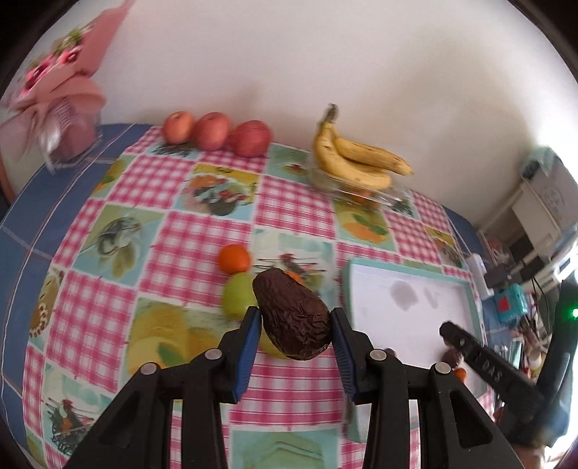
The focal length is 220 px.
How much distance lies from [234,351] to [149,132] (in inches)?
20.57

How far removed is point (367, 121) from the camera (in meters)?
0.398

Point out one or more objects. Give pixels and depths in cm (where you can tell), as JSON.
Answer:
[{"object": "wrinkled dark avocado", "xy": [293, 318], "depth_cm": 10.4}, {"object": "tangerine", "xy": [234, 258], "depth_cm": 23.6}, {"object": "clear glass dish", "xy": [365, 193]}, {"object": "checked tablecloth", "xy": [202, 245], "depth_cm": 26.5}, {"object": "green pear", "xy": [237, 298], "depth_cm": 21.0}]

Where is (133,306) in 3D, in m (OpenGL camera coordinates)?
(-0.178, -0.059, -0.196)

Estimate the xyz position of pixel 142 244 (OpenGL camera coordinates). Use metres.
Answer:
(-0.193, 0.012, -0.238)

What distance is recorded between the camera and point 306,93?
14.21 inches

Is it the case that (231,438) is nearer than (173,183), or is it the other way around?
(231,438)

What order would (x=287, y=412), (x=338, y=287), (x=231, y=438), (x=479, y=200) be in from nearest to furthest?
(x=231, y=438) < (x=287, y=412) < (x=338, y=287) < (x=479, y=200)

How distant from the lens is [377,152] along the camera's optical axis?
1.163 ft

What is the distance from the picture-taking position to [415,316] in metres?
0.294

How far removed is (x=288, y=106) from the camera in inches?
15.17

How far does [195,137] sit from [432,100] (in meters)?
0.501

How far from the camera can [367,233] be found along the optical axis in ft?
1.172

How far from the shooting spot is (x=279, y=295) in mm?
112

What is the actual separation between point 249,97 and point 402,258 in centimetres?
43.0

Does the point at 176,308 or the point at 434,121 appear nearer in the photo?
the point at 176,308

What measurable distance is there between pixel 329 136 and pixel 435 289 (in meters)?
0.326

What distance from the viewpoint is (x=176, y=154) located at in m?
0.341
